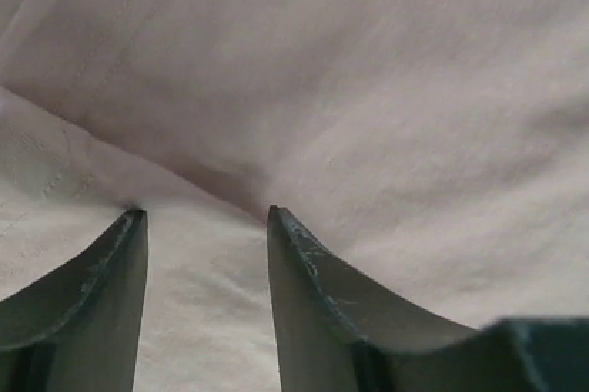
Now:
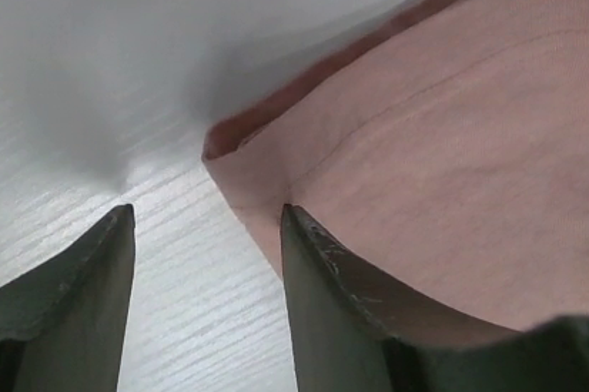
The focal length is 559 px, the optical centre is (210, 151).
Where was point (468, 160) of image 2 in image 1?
hidden
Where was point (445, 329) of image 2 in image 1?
on the gripper
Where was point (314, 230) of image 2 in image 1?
on the gripper
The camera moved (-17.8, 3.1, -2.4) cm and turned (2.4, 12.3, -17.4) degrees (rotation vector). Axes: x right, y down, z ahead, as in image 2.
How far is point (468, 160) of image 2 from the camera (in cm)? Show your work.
Same point in image 1: hidden, so can't triangulate
Depth by eye ≈ 17.4 cm
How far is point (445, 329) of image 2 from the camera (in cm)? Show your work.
Same point in image 1: it moves with the camera, so can't triangulate
Depth by eye ≈ 7.0 cm
